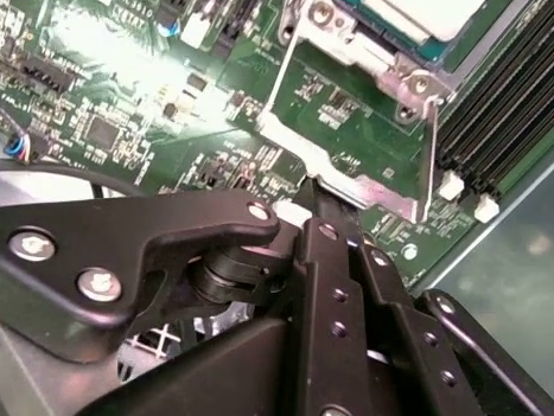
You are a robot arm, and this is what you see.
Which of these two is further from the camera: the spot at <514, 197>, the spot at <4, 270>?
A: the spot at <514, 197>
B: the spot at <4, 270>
A
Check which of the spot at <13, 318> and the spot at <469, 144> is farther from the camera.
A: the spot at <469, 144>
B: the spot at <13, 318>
A
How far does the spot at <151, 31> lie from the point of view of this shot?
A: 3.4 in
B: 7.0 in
B
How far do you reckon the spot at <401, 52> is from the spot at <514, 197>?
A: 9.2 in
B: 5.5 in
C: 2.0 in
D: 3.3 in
D
